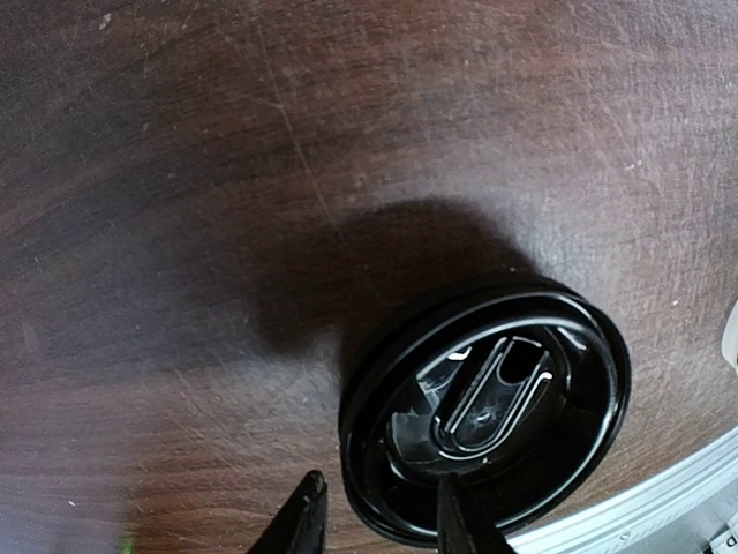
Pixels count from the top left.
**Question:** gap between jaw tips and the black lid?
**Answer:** roughly 4.3 cm

